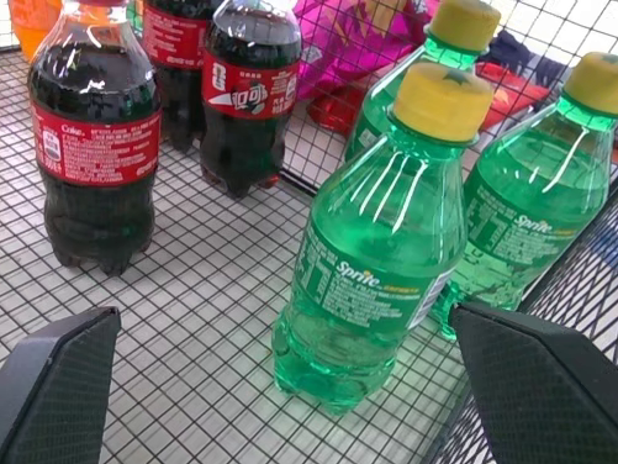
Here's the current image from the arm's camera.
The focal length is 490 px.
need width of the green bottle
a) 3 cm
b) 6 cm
b) 6 cm
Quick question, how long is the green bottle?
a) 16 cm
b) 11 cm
a) 16 cm
